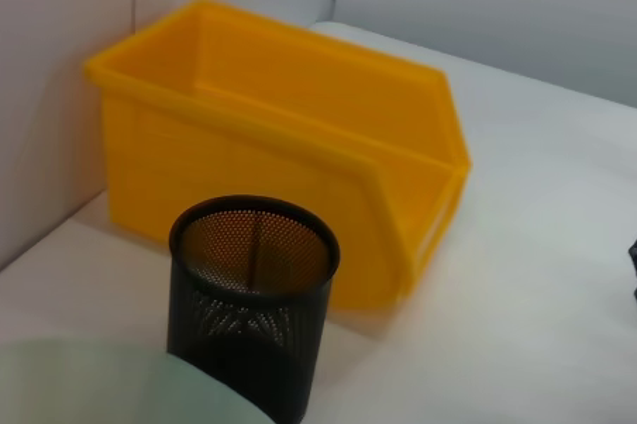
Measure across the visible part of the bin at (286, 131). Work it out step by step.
True size ≈ 24.5 cm
Edges: (101, 100), (456, 212)
Size in pixels = √((456 − 101)² + (212 − 100)²) = 372 px
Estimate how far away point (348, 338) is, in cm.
52.4
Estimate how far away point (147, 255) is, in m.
0.563
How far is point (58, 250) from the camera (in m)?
0.556
